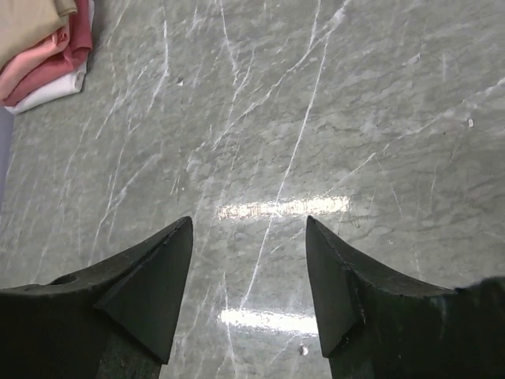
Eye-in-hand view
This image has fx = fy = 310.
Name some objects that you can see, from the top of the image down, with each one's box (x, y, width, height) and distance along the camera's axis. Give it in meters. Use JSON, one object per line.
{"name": "folded pink cloth", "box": [0, 0, 92, 107], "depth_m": 0.550}
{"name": "folded white cloth", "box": [6, 0, 89, 114], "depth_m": 0.565}
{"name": "folded pink cloth", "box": [0, 23, 69, 76], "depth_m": 0.545}

